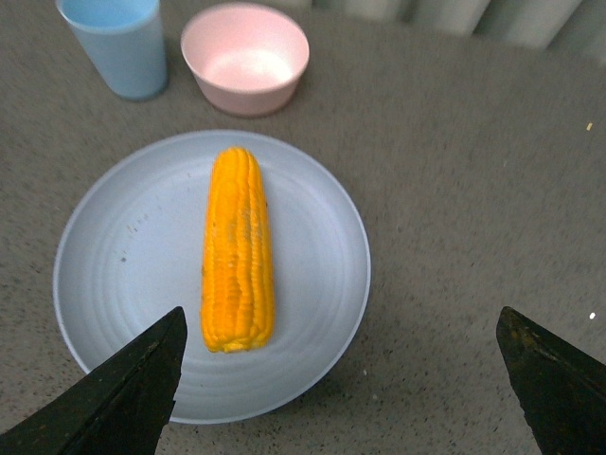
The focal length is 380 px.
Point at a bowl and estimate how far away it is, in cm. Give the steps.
Location: (244, 51)
Edges: (184, 28), (297, 83)
Size in the image = √((297 - 184)² + (83 - 28)²) = 126 px
Actual size ≈ 12.4 cm
Depth = focal length · actual size / size in the image = 380 · 12.4 / 126 = 37.4 cm
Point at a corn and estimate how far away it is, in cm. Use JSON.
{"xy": [237, 312], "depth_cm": 23.5}
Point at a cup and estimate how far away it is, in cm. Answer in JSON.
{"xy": [118, 32], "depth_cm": 29.8}
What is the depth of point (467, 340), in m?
0.300
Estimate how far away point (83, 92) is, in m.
0.371
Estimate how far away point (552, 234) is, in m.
0.355
